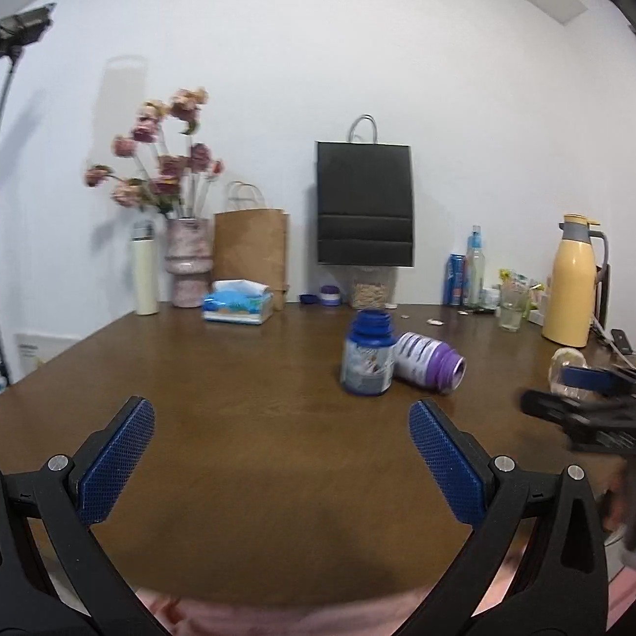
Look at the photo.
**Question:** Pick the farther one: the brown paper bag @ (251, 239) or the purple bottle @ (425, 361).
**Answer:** The brown paper bag.

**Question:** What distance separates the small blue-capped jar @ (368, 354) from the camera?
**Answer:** Approximately 33.4 centimeters.

